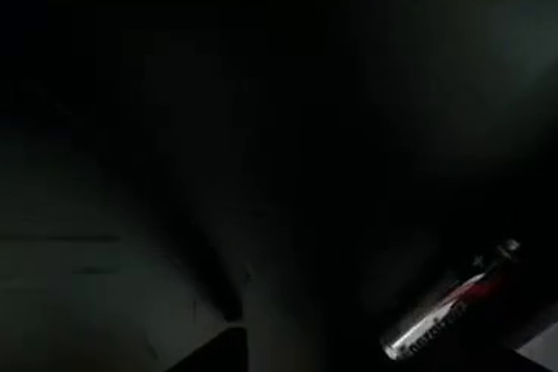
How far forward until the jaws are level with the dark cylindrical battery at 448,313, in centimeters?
1.3 centimeters

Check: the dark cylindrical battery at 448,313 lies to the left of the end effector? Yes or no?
No

